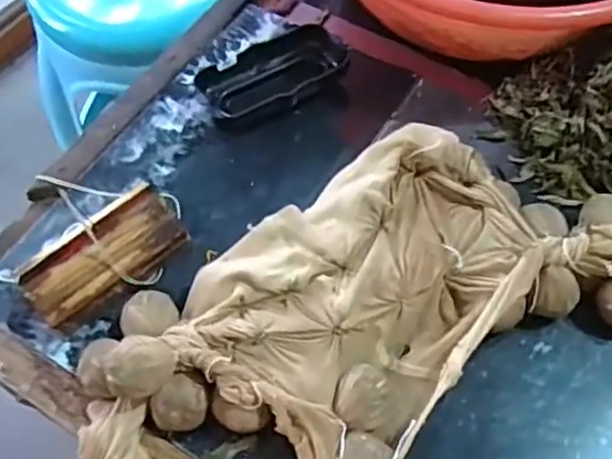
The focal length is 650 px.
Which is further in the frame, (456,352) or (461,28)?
(461,28)

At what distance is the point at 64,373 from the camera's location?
371 millimetres

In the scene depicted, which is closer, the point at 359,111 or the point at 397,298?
the point at 397,298

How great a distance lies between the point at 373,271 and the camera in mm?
369

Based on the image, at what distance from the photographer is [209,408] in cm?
34.4

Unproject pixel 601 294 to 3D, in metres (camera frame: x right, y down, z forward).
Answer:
(0.170, 0.037, 0.371)

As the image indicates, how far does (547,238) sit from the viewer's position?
1.216 feet

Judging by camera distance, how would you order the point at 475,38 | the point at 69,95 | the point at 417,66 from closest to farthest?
the point at 475,38
the point at 417,66
the point at 69,95

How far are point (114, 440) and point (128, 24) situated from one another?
0.661 meters

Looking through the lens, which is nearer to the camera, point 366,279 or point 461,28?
point 366,279

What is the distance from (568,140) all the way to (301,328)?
22.6cm

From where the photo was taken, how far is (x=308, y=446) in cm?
32.5

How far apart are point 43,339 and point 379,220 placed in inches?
8.39

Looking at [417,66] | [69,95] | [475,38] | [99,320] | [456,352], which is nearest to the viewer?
[456,352]

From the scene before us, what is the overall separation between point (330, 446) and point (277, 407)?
34mm

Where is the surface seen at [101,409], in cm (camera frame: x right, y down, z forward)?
(-11.1, 9.8, 34.9)

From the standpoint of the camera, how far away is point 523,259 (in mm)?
364

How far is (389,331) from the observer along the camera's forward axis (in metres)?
0.370

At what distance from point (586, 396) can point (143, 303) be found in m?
0.256

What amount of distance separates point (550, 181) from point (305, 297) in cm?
19.2

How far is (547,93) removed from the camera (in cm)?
44.7

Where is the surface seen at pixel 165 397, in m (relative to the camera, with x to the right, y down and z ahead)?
(-0.074, 0.088, 0.337)

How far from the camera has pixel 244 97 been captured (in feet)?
1.559
